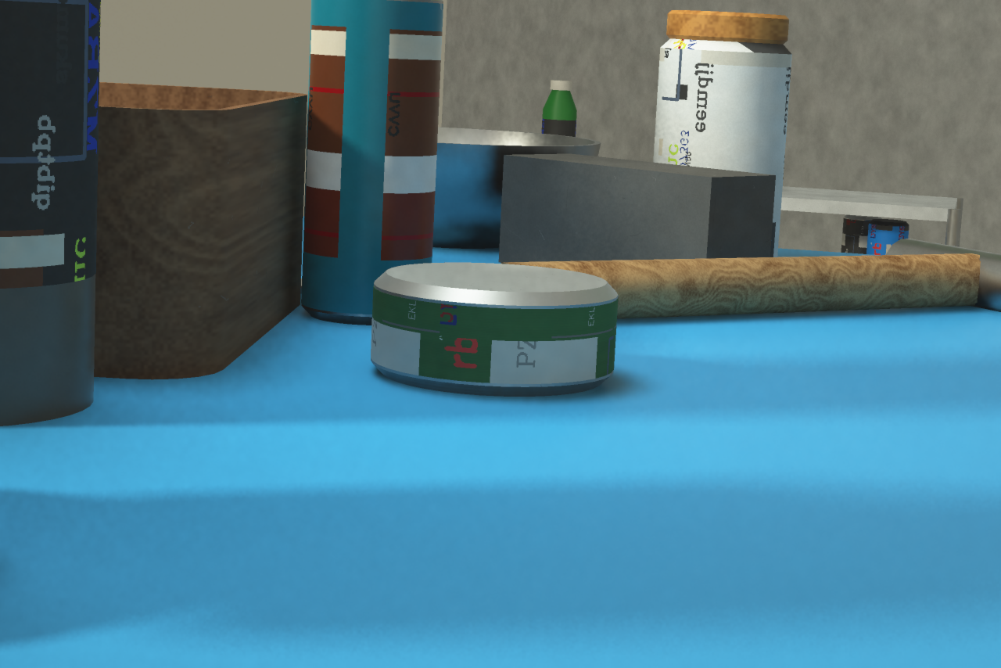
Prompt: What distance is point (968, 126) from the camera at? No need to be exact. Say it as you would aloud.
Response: four thousand one hundred twenty-four millimetres

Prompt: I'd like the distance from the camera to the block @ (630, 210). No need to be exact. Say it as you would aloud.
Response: nine hundred fifty-two millimetres

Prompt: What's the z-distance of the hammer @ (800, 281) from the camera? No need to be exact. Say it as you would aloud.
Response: eight hundred sixty-one millimetres

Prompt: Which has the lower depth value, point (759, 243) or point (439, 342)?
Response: point (439, 342)

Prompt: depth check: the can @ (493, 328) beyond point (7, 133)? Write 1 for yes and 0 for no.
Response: 1

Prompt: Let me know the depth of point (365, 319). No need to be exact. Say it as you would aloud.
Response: seven hundred seventy-eight millimetres

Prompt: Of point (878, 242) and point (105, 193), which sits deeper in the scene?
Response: point (878, 242)

